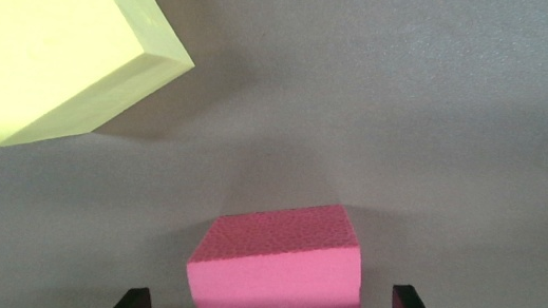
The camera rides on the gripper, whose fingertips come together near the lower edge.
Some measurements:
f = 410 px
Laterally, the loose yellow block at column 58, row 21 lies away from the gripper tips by 64 millimetres left.
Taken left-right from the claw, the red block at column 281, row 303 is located 5 millimetres right.
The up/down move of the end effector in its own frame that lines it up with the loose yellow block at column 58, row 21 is 102 millimetres up.
